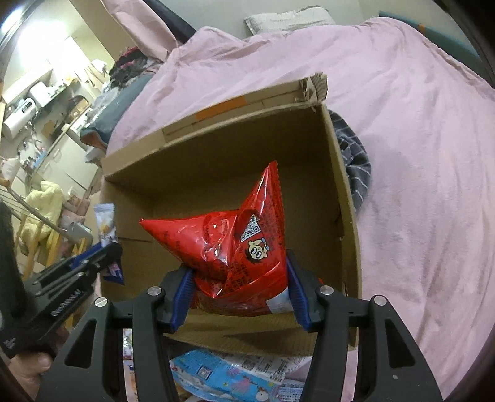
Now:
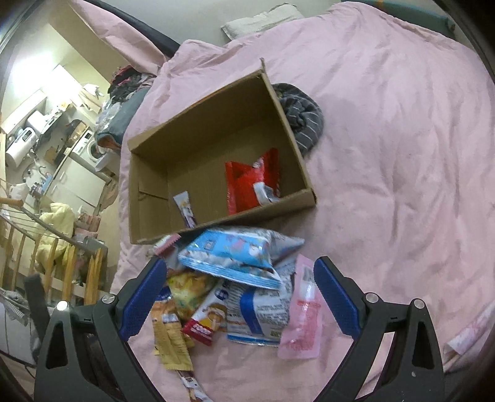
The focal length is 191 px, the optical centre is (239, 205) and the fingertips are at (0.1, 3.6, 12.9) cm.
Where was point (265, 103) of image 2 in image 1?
[313, 143]
